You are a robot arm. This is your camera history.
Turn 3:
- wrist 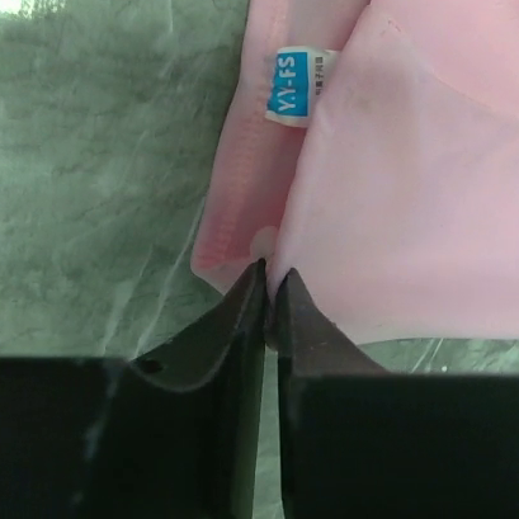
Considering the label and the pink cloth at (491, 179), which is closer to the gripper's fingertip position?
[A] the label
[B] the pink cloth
[A]
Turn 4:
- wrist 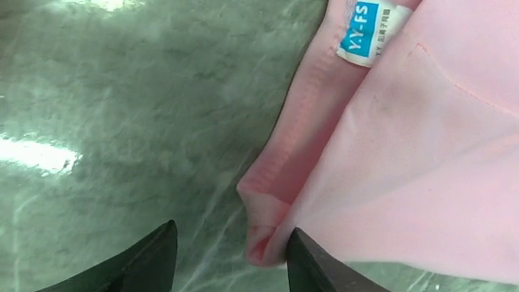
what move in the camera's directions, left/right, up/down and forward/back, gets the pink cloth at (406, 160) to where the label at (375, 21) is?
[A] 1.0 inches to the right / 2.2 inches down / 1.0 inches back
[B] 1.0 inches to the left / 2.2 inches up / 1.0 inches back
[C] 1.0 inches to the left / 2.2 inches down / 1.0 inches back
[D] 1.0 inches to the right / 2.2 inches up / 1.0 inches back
[B]
